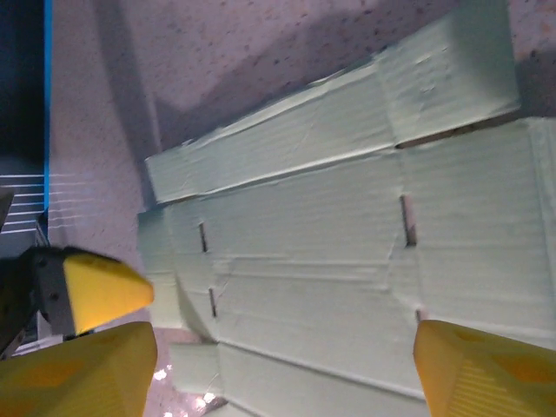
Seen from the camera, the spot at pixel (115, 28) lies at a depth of 305 millimetres.
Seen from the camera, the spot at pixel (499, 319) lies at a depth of 114 millimetres.
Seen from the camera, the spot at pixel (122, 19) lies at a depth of 293 millimetres.
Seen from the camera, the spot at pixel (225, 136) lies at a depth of 208 millimetres.
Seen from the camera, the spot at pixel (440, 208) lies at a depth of 124 millimetres.
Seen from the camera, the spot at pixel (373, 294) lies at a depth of 147 millimetres.
